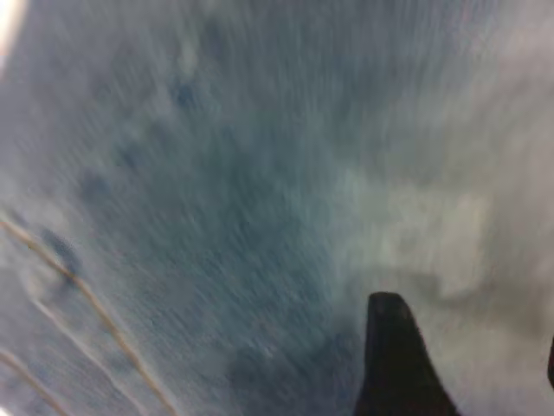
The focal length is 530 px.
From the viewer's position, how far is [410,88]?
14.7 centimetres

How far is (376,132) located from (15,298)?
0.123 meters

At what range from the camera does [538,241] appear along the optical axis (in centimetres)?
14.0

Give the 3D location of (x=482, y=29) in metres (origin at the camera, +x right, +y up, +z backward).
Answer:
(0.052, 0.048, -0.140)

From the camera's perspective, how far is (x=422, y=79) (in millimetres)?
146

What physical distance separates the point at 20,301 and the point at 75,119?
6.0cm

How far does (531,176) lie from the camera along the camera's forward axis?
0.457 ft

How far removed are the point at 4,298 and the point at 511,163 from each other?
0.155 m

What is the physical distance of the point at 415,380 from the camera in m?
0.088

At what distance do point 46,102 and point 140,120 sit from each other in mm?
30

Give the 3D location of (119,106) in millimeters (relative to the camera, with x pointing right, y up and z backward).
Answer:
(-50, 33, -164)

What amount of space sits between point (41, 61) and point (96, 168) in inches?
1.43

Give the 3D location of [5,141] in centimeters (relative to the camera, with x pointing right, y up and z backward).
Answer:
(-8.7, 2.3, -16.8)

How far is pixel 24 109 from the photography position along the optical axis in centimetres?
16.8

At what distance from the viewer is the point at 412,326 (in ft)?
0.350

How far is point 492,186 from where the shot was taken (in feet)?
0.469

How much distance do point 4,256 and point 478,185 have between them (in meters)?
0.145

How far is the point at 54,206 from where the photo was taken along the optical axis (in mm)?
171
